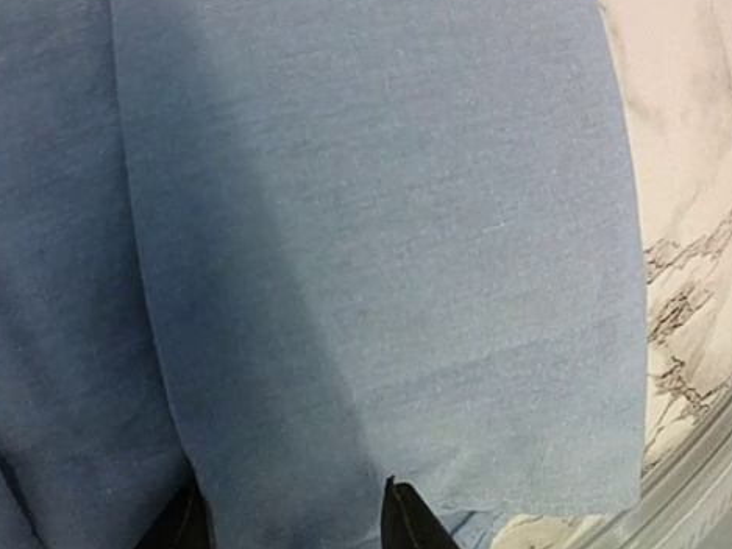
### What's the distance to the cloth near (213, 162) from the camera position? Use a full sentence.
The z-distance from the camera to the cloth near (213, 162) is 8.0 centimeters.

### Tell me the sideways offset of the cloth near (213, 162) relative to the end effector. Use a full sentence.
The left/right displacement of the cloth near (213, 162) relative to the tool tip is 1.3 centimeters to the left.

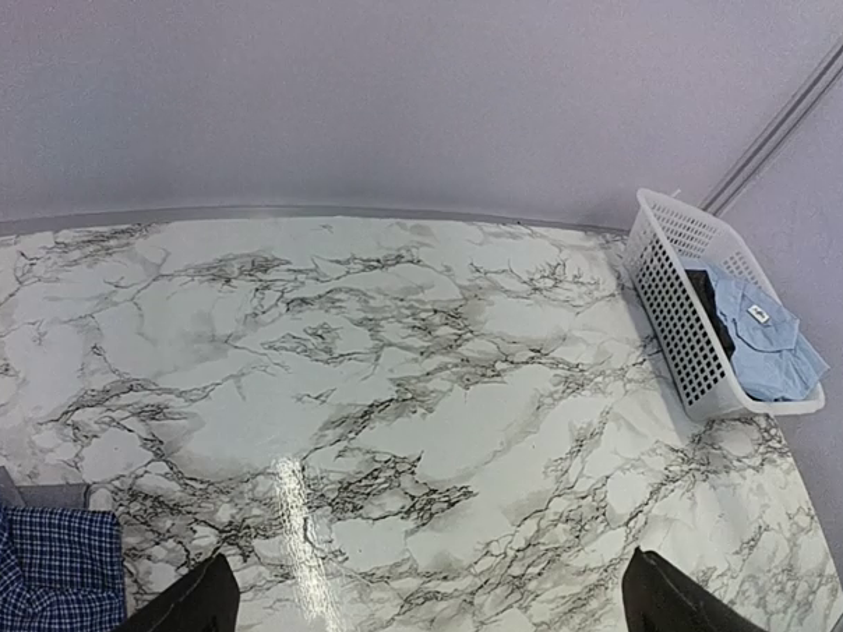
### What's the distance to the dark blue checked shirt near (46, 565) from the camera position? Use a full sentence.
The z-distance from the camera to the dark blue checked shirt is 20.3 centimeters.

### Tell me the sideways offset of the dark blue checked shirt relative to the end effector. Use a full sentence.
The left/right displacement of the dark blue checked shirt relative to the tool tip is 23.6 centimeters to the left.

